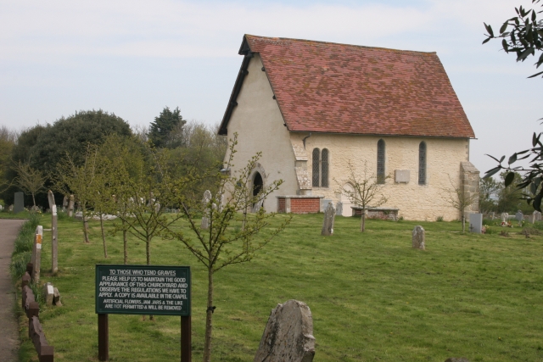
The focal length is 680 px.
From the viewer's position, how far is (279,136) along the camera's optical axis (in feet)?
116

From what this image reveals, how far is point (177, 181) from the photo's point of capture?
10.2m

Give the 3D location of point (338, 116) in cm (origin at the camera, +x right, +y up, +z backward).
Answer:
(348, 333, -3522)

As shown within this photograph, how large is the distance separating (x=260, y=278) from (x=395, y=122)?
74.3 feet

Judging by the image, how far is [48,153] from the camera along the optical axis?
154 ft

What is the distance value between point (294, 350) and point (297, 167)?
2607 centimetres

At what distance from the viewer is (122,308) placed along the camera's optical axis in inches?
346

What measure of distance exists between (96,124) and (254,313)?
37.4 m

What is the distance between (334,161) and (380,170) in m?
2.99

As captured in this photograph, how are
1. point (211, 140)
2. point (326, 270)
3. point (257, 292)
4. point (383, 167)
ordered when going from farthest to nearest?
point (211, 140)
point (383, 167)
point (326, 270)
point (257, 292)

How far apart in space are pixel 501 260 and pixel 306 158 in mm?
15570

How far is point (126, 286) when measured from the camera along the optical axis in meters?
8.77

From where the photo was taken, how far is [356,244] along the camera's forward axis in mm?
21438

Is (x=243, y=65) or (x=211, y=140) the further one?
(x=211, y=140)

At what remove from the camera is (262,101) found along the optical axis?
1441 inches

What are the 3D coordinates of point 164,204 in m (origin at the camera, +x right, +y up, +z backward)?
(-1.80, -0.40, -11.45)

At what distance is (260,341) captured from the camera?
31.2 ft

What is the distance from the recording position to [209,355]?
844cm

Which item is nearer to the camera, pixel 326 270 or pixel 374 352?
pixel 374 352

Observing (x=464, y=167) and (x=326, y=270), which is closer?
(x=326, y=270)

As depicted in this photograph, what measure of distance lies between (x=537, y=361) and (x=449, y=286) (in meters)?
5.67

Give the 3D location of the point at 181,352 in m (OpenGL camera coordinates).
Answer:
(-1.18, -2.24, -8.92)

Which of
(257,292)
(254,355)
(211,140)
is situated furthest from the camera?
(211,140)
